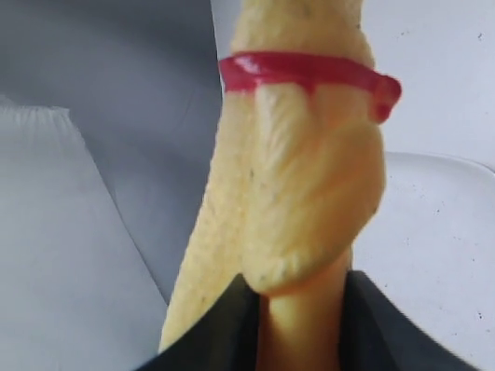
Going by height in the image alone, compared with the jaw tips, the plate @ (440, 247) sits higher.
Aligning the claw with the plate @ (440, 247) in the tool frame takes 10.0 centimetres to the right and 7.2 centimetres down.
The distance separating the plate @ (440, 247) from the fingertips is 22.9 centimetres.
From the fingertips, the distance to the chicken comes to 4.0 centimetres.
